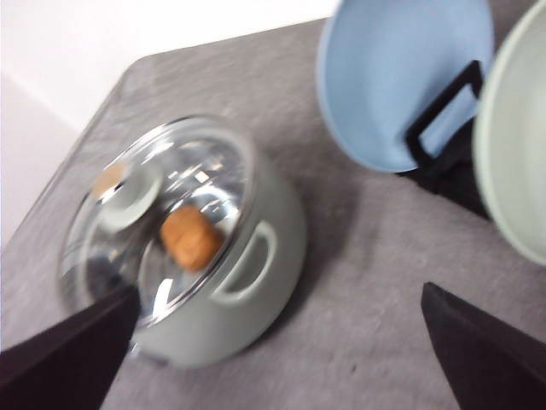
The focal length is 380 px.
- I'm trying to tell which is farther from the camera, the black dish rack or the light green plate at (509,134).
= black dish rack
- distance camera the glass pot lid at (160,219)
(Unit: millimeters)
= 481
